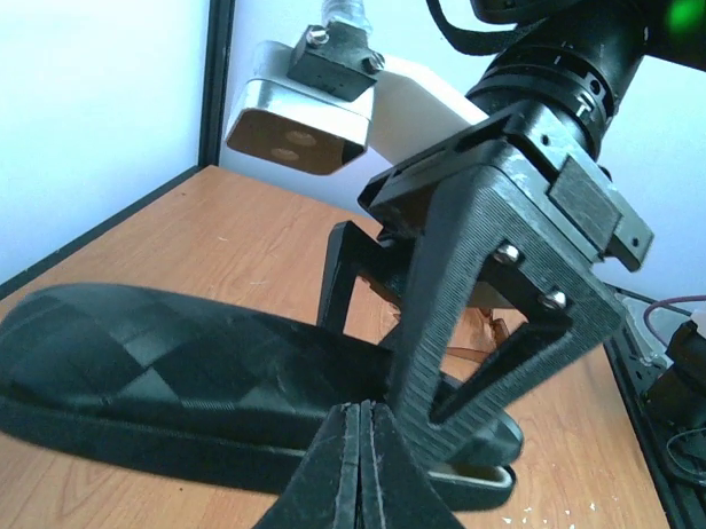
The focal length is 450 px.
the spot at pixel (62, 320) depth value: 10.6 centimeters
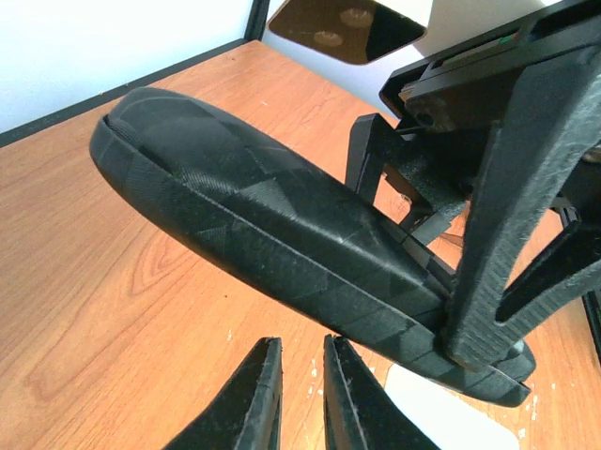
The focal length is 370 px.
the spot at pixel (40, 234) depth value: 30.9 centimeters
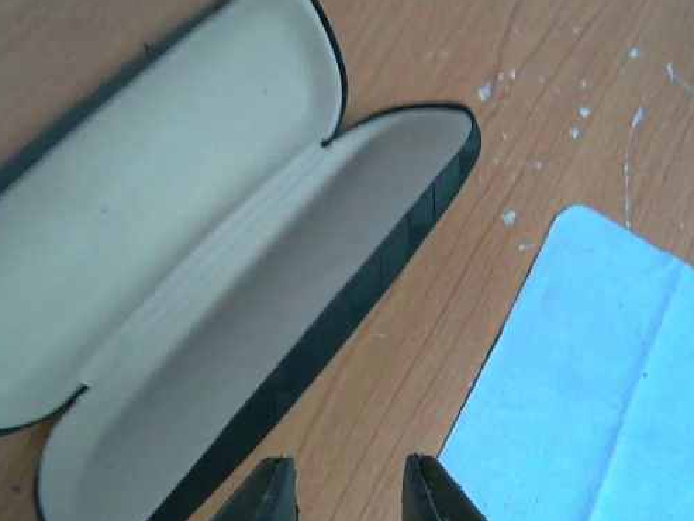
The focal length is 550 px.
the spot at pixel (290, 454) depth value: 16.5 centimeters
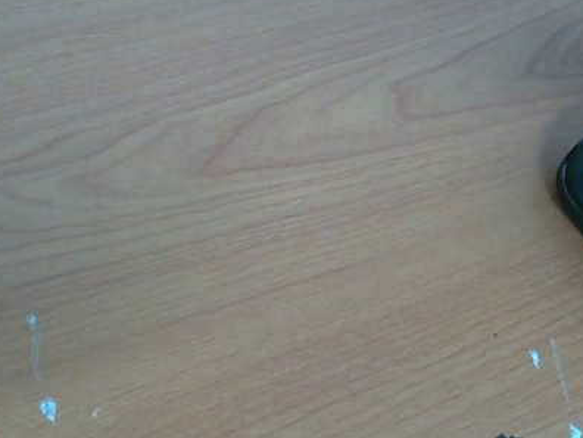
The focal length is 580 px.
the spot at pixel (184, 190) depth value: 25.2 centimeters
